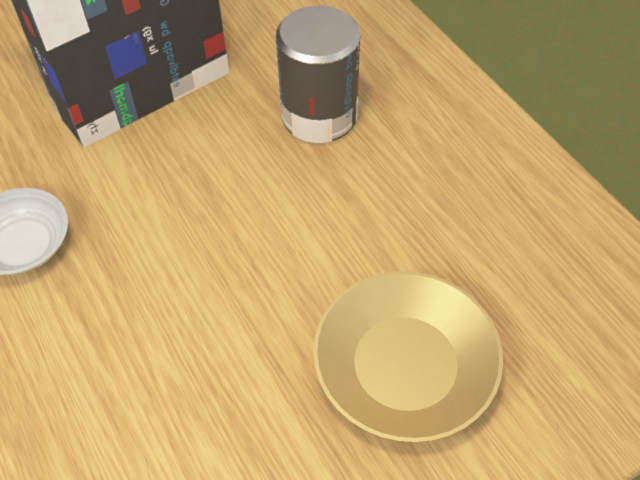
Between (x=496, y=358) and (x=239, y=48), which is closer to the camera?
(x=496, y=358)

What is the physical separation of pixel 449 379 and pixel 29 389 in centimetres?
32.8

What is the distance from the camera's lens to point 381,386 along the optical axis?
61.9 centimetres

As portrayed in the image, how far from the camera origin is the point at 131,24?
702 millimetres

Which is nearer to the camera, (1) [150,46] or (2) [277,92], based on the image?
(1) [150,46]

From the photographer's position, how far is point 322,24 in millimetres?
699

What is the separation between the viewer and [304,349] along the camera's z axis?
642 millimetres

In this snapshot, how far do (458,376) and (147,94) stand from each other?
0.397 metres

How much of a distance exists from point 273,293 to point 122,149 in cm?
22.0

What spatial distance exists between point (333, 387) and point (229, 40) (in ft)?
1.384

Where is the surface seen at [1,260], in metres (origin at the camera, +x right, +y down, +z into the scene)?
(-0.275, 0.018, 0.689)

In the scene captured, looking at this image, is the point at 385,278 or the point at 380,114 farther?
the point at 380,114

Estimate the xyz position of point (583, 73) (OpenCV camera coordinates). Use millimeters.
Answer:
(700, -442, 2121)

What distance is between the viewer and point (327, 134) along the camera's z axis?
29.59 inches

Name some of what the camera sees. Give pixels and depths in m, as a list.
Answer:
- can [318,73]: 0.687 m
- plate [408,356]: 0.633 m

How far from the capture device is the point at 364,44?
84.5 cm

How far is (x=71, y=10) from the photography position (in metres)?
0.654

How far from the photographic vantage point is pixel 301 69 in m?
0.687
